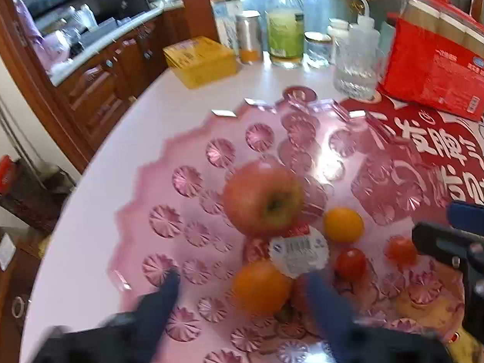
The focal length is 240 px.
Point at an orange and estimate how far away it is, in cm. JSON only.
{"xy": [260, 286], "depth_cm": 15.7}
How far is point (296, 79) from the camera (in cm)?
36.3
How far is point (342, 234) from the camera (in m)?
0.184
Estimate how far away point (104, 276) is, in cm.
21.3
